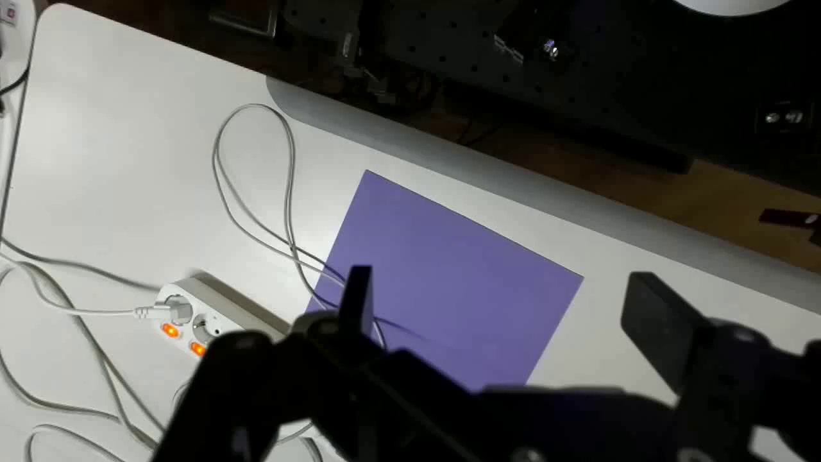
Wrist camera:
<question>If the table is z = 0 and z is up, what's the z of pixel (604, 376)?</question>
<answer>0.000 m</answer>
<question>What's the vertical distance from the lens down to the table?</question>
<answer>0.497 m</answer>
